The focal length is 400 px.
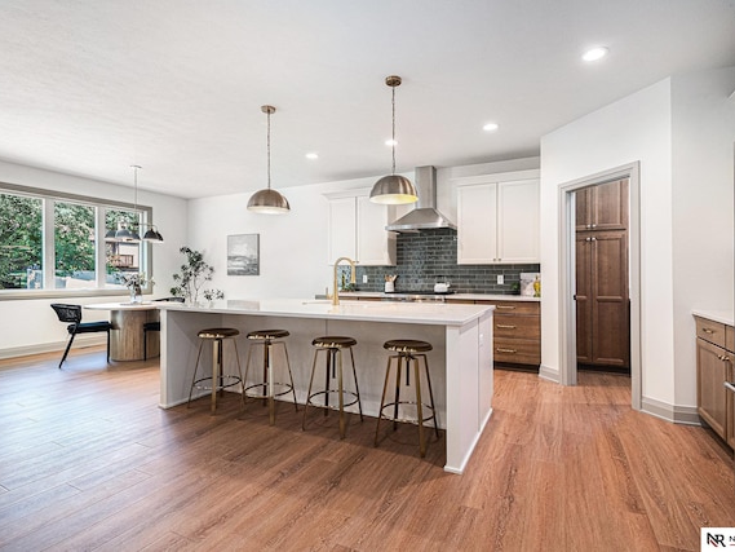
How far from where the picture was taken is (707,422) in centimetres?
275

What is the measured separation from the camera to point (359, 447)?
8.90 feet

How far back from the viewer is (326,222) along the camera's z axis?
682cm

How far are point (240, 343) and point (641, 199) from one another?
3854 mm

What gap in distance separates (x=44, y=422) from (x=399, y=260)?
174 inches

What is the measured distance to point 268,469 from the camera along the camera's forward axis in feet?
8.01

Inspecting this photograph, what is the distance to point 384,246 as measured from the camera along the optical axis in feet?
19.2

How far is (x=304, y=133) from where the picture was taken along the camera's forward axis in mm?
4434

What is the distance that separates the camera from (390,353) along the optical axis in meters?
3.22

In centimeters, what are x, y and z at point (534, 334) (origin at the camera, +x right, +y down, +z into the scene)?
(196, 68, 459)

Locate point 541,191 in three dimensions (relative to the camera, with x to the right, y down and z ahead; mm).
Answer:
(2004, -963, 4466)

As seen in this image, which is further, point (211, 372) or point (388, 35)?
point (211, 372)

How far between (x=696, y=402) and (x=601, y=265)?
1.96 m

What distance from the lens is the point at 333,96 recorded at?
11.3 feet

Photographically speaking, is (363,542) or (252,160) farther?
(252,160)

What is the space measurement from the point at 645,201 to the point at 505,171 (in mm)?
2294

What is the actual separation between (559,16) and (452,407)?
2440 mm

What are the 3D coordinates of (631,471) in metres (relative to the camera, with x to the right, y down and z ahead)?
(1.58, 1.16, 2.31)

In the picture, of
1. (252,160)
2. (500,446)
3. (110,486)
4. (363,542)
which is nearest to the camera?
(363,542)

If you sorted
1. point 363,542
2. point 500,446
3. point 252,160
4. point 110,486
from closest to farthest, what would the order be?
1. point 363,542
2. point 110,486
3. point 500,446
4. point 252,160

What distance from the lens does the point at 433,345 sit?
3017mm

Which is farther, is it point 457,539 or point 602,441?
point 602,441

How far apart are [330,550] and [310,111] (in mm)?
3483
